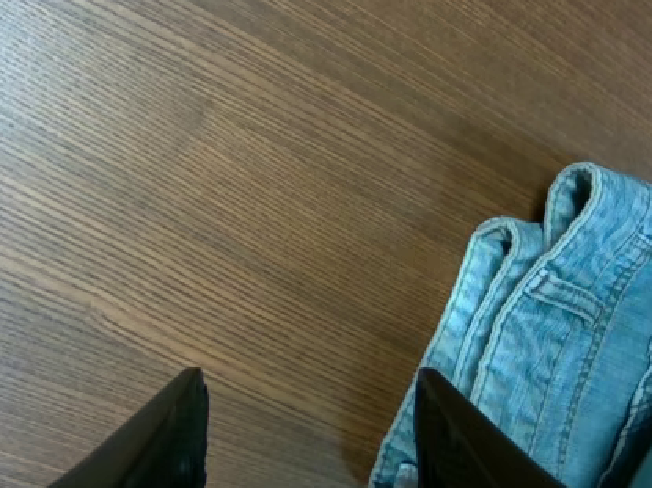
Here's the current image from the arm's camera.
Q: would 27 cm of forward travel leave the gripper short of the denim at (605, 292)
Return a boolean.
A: False
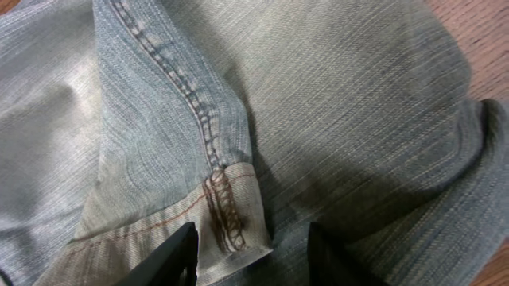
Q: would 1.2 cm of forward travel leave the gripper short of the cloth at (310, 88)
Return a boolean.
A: True
